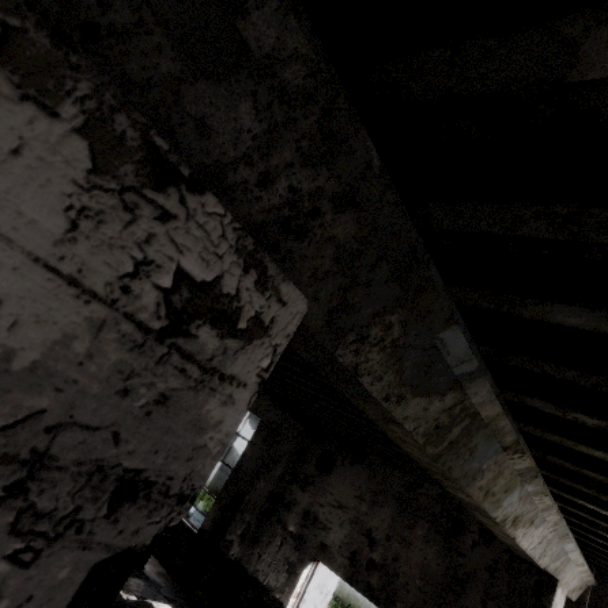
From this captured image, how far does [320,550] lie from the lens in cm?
949

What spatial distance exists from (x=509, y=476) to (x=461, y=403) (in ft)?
3.84

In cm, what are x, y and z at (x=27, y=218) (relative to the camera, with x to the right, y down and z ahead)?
(-40, -13, 62)

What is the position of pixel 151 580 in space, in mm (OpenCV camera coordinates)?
(-3294, 5939, 10199)

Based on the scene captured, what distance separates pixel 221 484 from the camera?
24.0 metres

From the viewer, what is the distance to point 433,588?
26.7ft

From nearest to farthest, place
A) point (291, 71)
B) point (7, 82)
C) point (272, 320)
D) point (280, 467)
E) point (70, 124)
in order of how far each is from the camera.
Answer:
1. point (7, 82)
2. point (70, 124)
3. point (291, 71)
4. point (272, 320)
5. point (280, 467)

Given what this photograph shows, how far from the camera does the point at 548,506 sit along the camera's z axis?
3551 millimetres

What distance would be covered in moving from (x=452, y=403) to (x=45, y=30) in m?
1.94

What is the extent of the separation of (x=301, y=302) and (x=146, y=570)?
11.7 meters

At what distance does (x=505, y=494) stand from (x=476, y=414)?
3.80 ft

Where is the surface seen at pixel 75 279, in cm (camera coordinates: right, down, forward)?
(-36, -4, 69)

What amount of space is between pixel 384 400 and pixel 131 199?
1283 millimetres

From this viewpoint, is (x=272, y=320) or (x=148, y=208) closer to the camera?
(x=148, y=208)

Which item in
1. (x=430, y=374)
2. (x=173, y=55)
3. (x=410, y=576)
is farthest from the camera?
(x=410, y=576)

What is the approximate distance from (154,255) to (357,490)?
9.93m

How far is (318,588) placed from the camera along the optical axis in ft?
32.4

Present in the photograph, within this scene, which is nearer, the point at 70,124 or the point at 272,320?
the point at 70,124

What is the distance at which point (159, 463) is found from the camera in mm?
876

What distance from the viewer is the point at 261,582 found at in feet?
32.0

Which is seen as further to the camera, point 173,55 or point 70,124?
point 173,55

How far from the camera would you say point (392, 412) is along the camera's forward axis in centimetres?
179

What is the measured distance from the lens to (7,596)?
0.73 meters
